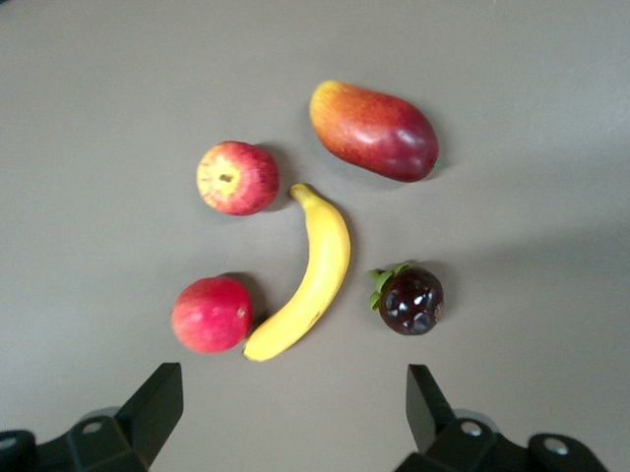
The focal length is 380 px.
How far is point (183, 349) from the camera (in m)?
0.46
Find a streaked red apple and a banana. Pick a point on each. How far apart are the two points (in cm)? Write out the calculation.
Streaked red apple: at (211, 317), depth ≈ 36.3 cm
Banana: at (285, 326), depth ≈ 37.2 cm
Offset across the image ≈ 7.2 cm
Depth offset = 37.2 - 36.3 = 0.9 cm
Total distance = √(offset across the image² + depth offset²) = √(7.2² + 0.9²) = 7.3 cm
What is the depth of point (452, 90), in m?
0.34
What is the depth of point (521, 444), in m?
0.36
